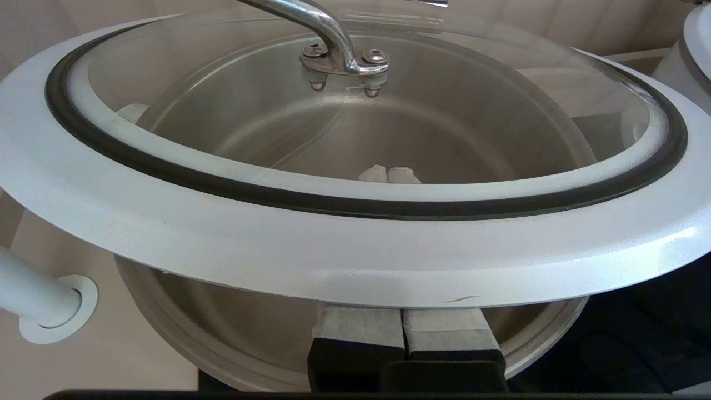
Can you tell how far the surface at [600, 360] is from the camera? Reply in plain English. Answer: From the viewpoint of this photo, the surface at [600, 360] is 30.7 cm away.
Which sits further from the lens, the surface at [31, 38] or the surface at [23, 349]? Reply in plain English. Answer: Comparing the surface at [31, 38] and the surface at [23, 349], the more distant object is the surface at [31, 38].
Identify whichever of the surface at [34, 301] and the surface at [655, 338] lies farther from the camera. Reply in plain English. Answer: Out of the surface at [34, 301] and the surface at [655, 338], the one further from the camera is the surface at [655, 338].
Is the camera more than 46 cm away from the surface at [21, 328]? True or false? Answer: False.
